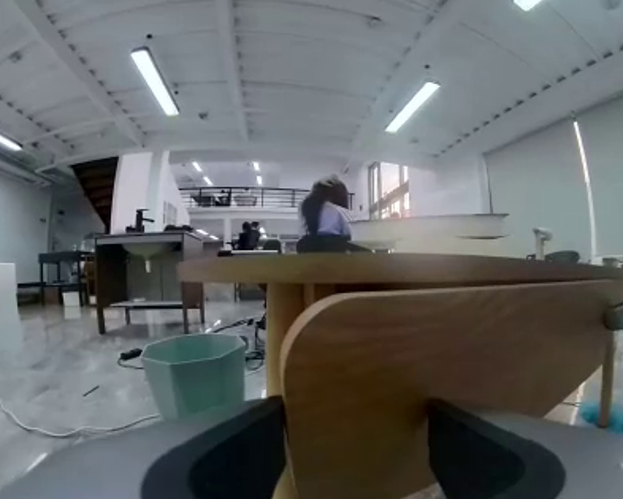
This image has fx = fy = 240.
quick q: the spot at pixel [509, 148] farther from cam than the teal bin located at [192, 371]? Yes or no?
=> yes
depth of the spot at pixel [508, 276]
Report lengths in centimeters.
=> 12.9
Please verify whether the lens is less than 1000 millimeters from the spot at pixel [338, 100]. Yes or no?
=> no
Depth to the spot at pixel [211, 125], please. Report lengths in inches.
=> 151.5
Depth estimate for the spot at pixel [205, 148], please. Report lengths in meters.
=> 4.040
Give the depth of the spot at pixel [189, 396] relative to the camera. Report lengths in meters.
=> 0.385
